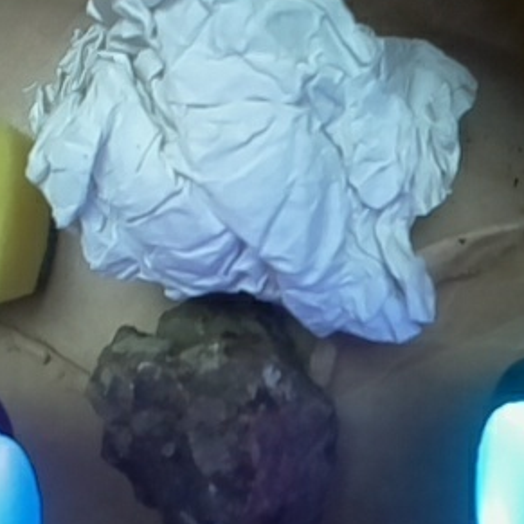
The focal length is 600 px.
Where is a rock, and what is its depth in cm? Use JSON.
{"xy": [218, 424], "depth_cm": 7.1}
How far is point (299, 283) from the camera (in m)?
0.072
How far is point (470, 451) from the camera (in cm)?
9.7
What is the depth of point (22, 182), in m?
0.082
